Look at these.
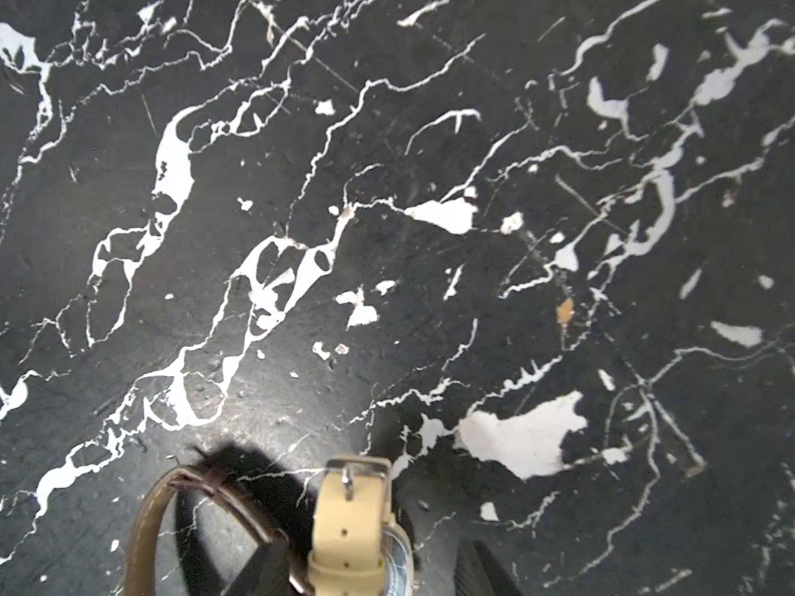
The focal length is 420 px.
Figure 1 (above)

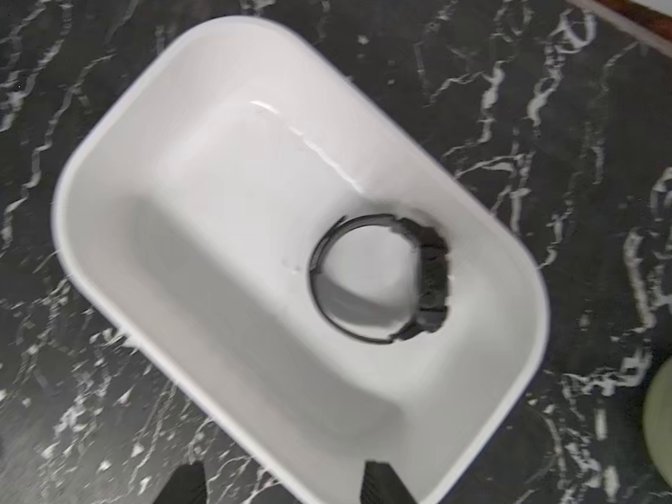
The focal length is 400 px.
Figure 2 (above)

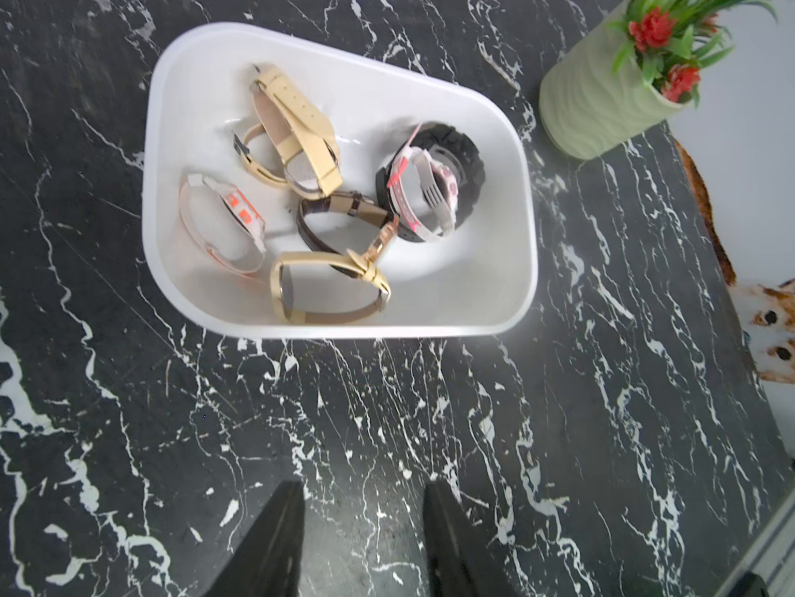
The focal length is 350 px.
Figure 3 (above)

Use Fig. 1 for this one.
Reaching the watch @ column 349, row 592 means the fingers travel 6 millimetres to the left, 1 millimetre down and 6 millimetres back.
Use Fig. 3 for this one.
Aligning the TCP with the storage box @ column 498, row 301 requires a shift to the right.
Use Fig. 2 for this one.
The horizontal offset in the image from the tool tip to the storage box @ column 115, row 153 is 98 millimetres to the left.
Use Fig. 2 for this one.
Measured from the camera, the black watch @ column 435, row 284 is 226 millimetres away.
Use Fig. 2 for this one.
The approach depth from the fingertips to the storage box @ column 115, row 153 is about 158 millimetres.
